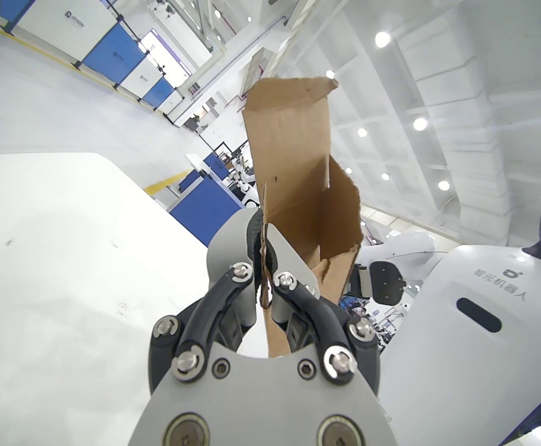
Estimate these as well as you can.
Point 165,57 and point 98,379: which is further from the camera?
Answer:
Point 165,57.
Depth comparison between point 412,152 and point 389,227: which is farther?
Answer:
Point 389,227.
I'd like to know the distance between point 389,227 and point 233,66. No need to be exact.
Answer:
5.9 meters.
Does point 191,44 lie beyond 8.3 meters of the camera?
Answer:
No.
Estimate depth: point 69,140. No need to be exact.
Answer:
1.6 meters.
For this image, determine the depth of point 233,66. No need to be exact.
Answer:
4.9 meters.
